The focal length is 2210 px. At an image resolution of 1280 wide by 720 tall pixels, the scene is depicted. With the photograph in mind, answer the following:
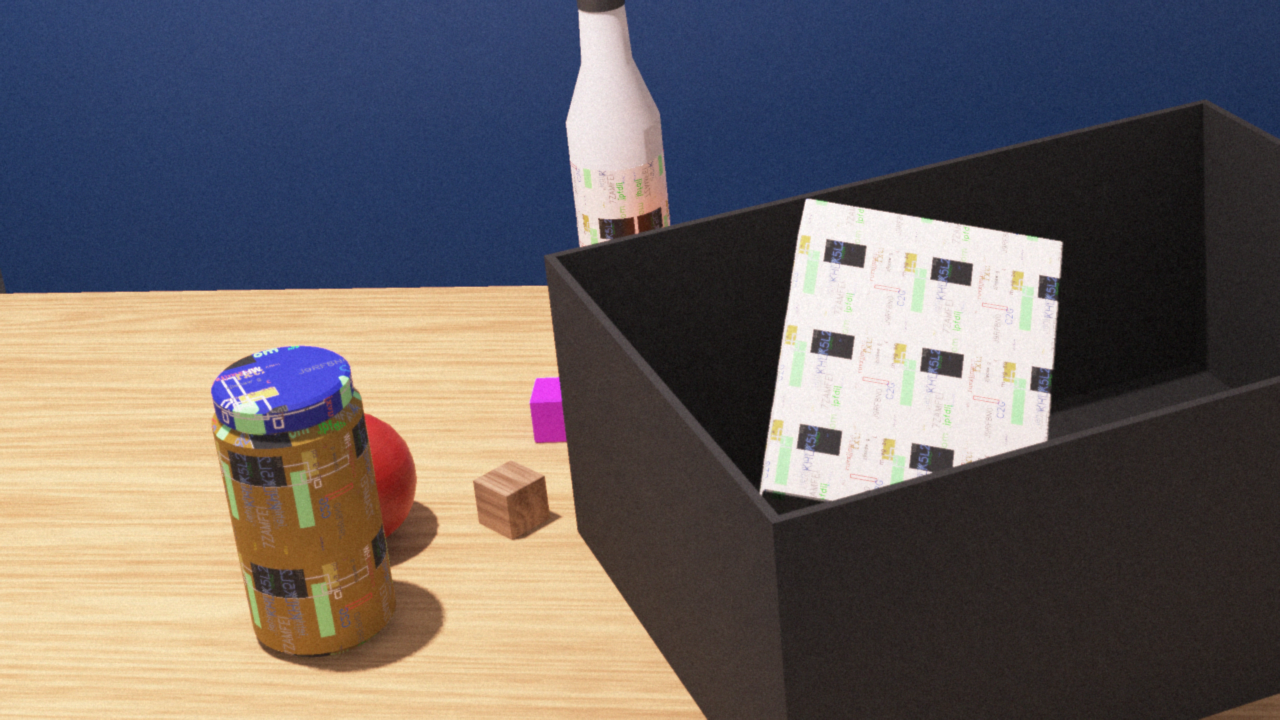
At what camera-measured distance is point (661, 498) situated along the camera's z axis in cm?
105.3

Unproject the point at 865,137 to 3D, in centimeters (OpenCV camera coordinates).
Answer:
(17.1, -16.9, 168.1)

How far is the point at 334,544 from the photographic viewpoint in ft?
3.658

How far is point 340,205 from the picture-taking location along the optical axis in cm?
177.7

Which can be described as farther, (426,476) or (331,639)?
(426,476)

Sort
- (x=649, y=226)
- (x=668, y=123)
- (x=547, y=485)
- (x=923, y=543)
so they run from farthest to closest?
(x=668, y=123) > (x=649, y=226) > (x=547, y=485) > (x=923, y=543)

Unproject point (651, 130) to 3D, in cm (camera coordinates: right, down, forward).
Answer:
(0.7, -14.5, 139.5)

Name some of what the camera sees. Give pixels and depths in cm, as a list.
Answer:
- block (511, 499): 122.2 cm
- jar (303, 500): 109.8 cm

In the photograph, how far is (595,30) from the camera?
136.8 centimetres

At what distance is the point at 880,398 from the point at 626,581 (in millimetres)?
197

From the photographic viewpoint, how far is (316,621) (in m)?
1.130

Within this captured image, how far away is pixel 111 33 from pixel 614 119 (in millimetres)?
544

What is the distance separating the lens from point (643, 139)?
1391 mm

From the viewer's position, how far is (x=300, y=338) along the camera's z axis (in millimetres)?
1484

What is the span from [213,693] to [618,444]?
0.800 feet

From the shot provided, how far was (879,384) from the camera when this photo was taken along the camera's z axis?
3.404ft

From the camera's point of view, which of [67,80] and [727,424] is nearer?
[727,424]

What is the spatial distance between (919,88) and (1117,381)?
0.406 metres
